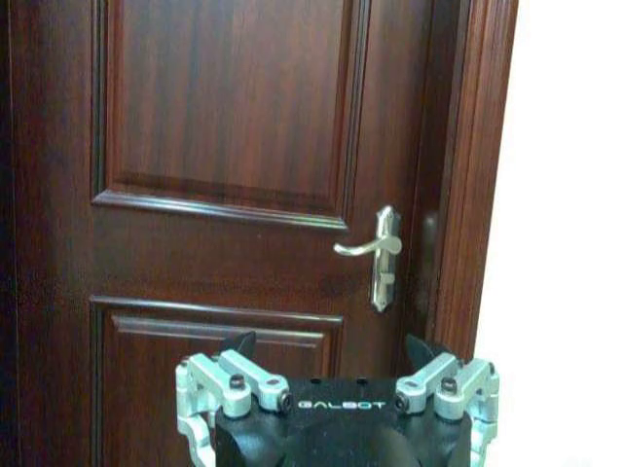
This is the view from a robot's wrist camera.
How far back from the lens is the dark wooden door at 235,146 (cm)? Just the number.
54.1
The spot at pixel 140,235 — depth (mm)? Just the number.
538
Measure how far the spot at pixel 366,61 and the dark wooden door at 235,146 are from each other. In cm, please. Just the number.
25.0
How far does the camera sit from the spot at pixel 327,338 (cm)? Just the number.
58.6
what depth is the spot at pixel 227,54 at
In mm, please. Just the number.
526
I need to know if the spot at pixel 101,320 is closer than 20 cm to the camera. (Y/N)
N.
